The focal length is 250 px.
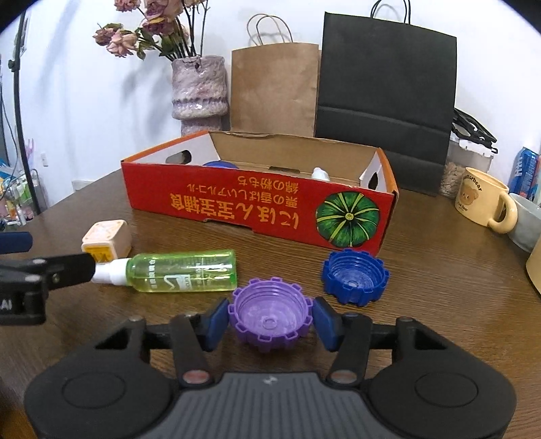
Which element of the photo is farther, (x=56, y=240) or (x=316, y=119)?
(x=316, y=119)

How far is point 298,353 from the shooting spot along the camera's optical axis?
0.147 metres

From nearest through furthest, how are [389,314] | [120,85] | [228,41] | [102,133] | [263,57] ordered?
[389,314] < [263,57] < [228,41] < [120,85] < [102,133]

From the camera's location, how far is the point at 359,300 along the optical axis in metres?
0.178

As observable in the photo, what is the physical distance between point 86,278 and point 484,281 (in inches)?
14.16

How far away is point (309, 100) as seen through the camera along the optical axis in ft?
1.440

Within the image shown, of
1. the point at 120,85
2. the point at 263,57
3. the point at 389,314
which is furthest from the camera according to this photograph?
the point at 120,85

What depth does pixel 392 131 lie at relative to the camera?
0.378m

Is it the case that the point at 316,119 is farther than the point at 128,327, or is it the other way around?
the point at 316,119

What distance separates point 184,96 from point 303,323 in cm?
52.4

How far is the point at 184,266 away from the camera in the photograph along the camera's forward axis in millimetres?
177

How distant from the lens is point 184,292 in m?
0.192

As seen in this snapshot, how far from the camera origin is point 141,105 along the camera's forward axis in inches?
25.02

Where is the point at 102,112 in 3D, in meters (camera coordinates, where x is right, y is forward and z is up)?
(-0.635, 0.691, 0.495)

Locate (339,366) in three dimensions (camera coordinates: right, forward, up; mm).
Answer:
(19, 61, -34)

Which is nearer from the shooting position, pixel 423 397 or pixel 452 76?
pixel 423 397

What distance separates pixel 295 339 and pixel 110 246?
0.182m

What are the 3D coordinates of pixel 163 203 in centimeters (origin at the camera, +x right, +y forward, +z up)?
(-13.3, 28.9, 5.0)

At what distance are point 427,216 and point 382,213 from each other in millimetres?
180

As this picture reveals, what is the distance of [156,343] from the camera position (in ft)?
0.280

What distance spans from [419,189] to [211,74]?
486mm

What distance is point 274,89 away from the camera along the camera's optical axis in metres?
0.450

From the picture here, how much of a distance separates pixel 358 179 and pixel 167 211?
315 mm
